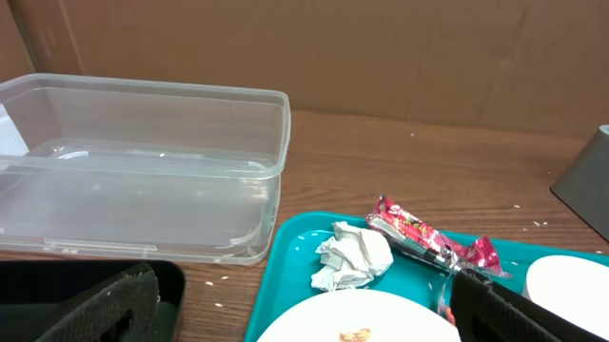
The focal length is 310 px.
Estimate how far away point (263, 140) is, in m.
0.414
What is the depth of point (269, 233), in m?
0.311
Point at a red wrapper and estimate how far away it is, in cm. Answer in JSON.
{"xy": [479, 255], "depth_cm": 27.1}
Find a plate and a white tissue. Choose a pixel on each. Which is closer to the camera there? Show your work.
Plate: pixel (337, 313), depth ≈ 24.6 cm
White tissue: pixel (356, 251), depth ≈ 27.8 cm
Compare the depths: 24.6 < 27.8
Closer: plate
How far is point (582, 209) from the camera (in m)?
0.401
